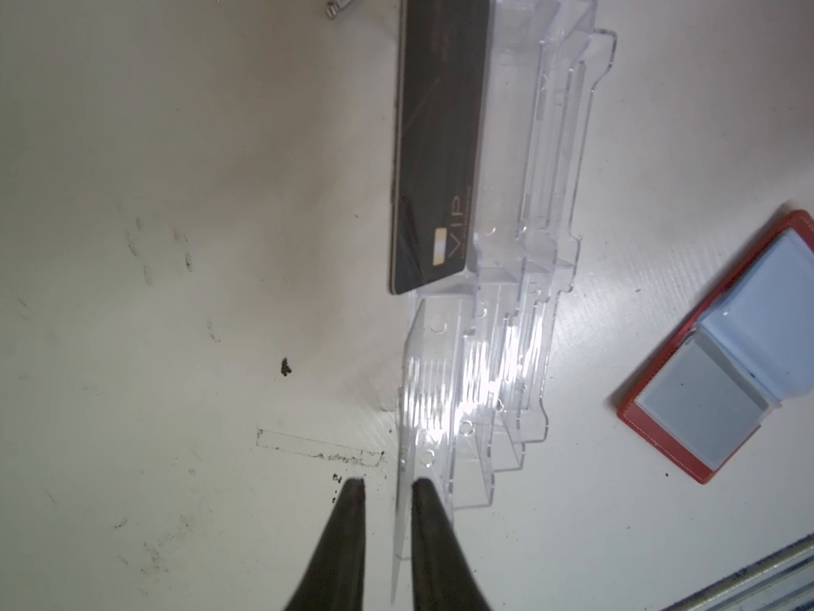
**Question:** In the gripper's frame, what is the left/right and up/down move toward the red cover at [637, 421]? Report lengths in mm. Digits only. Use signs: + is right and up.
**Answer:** 172, -87

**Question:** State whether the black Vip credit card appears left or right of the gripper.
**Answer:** right

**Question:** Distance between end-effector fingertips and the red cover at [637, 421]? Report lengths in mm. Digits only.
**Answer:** 224

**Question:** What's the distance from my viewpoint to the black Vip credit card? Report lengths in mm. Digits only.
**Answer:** 90

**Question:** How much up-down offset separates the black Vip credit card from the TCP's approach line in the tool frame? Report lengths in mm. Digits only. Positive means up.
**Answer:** 109

